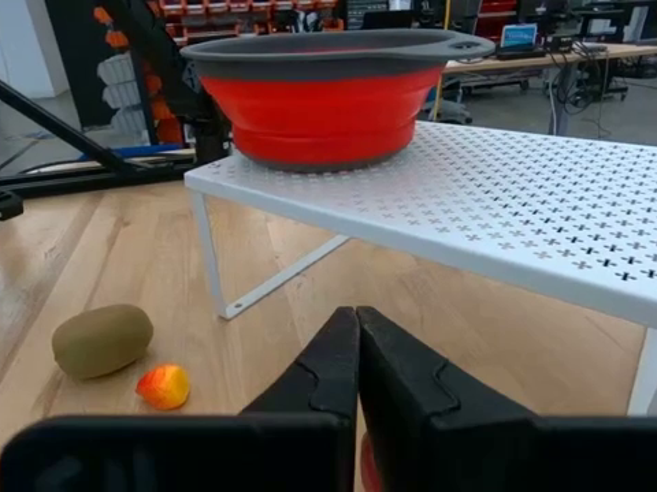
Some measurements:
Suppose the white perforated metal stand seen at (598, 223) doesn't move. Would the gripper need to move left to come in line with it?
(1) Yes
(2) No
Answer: (2)
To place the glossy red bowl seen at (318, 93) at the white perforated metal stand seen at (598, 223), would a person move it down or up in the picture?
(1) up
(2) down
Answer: (2)
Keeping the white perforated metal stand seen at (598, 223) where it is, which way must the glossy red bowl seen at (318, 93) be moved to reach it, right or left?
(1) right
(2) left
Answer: (1)
